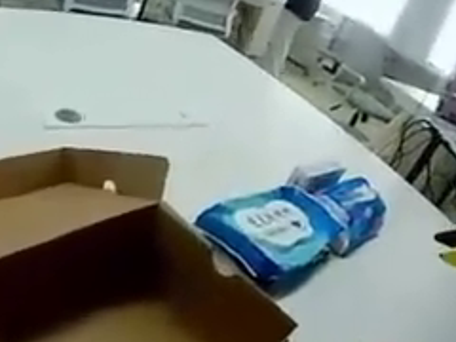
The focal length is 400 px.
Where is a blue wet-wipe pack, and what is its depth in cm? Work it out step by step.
Position in the image: (276, 232)
Edge pixels: (240, 197), (315, 265)
Span in pixels = √((315 - 240)² + (265 - 197)²) = 101 px
Real span ≈ 11.8 cm
Distance = focal length · real span / span in pixels = 400 · 11.8 / 101 = 46.7 cm
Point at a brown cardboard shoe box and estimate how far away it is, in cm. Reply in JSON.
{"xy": [57, 251], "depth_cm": 26.7}
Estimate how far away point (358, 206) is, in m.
0.538
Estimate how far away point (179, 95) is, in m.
0.776
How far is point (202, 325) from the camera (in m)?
0.330
